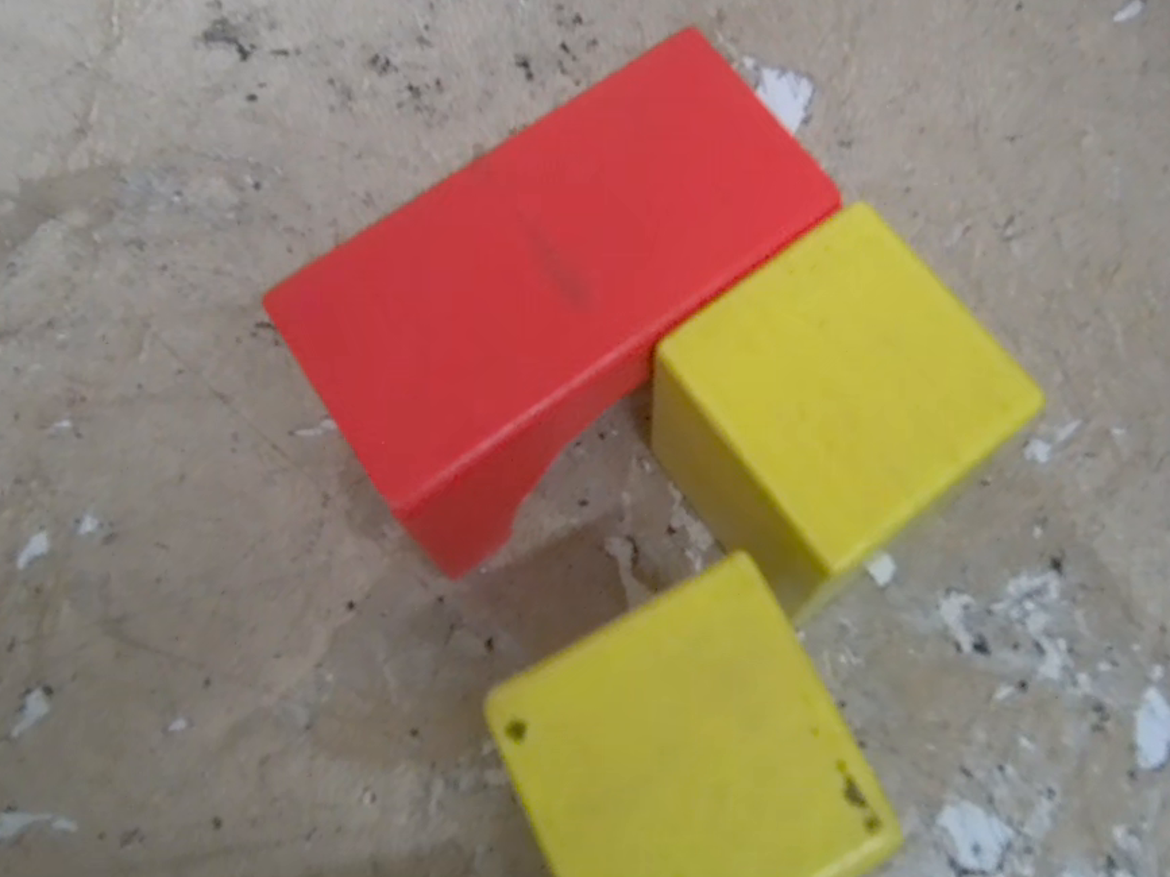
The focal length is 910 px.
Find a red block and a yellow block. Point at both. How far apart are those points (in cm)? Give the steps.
Red block: pixel (489, 315), depth ≈ 9.8 cm
Yellow block: pixel (705, 803), depth ≈ 8.2 cm
Gap in the image plane ≈ 4.9 cm
Depth gap = 9.8 − 8.2 = 1.6 cm
Distance = √(gap in the image plane² + depth gap²) = √(4.9² + 1.6²) = 5.2 cm
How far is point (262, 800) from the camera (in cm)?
11.0
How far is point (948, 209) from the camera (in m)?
0.137
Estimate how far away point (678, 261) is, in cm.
10.0
